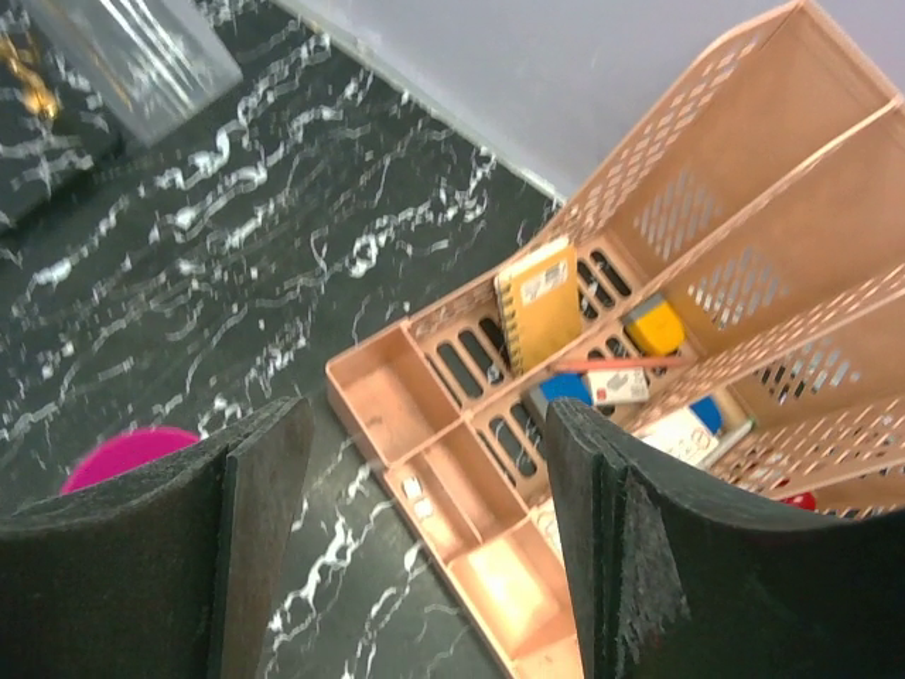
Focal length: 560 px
If the picture were flipped upside down, would the blue eraser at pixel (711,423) be above the yellow spiral notebook?
1: yes
2: no
1
Would turning the camera left swing it toward or away from the blue eraser?
1: away from
2: toward
1
If this photo were flipped left-to-right, would the yellow spiral notebook be to the left or right of the blue eraser?
1: left
2: right
2
If y coordinates were measured upward from the bottom edge of the photo, which of the blue eraser or the yellow spiral notebook would have the smaller y?
1: the blue eraser
2: the yellow spiral notebook
1
